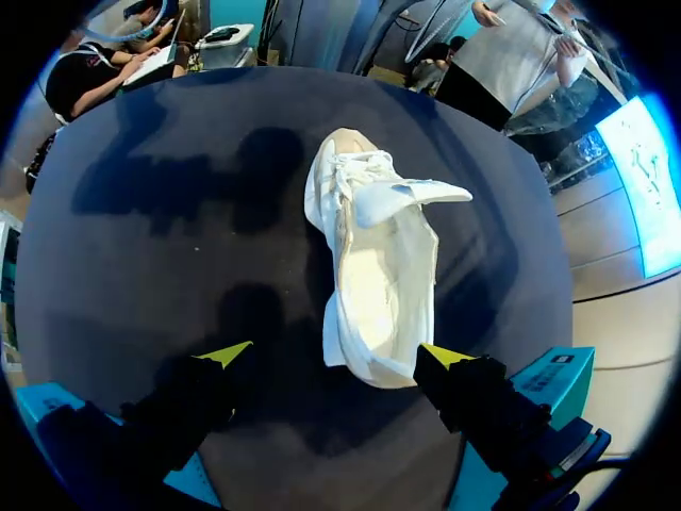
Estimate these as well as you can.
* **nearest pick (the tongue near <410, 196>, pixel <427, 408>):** the tongue near <410, 196>
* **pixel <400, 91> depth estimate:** 38.4 centimeters
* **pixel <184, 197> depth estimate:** 23.1 centimeters
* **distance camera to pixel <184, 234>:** 22.3 centimeters
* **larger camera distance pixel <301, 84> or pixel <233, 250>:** pixel <301, 84>
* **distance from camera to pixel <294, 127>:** 29.1 centimeters
